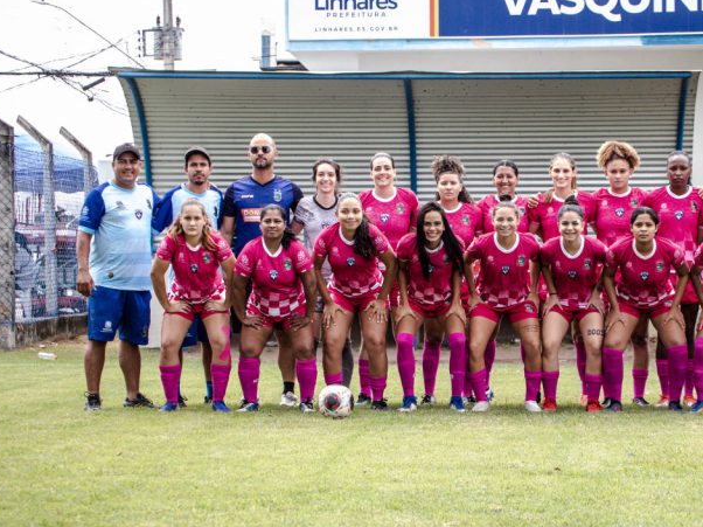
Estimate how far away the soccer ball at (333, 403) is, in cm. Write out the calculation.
Endpoints: (317, 401), (354, 401)
True size ≈ 27.0 cm
Size in the image = 354 - 317 = 37 px
Focal length ≈ 1170 px
Depth = focal length × true size / size in the image = 1170 × 27.0 / 37 = 853.8 cm
